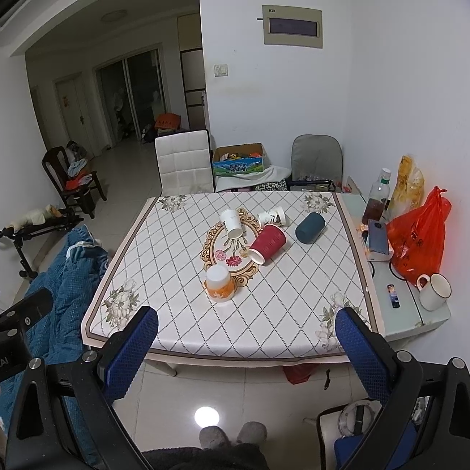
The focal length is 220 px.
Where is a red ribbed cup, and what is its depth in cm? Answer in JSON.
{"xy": [268, 243], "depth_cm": 68.1}
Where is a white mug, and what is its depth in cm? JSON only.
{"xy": [434, 291], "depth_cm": 48.7}
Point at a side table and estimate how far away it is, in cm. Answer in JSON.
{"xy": [406, 311], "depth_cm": 54.2}
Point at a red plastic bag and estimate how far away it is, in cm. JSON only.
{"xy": [417, 235], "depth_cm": 55.9}
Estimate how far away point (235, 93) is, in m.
1.29
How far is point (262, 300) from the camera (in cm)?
61.2
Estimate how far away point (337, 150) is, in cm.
149.5
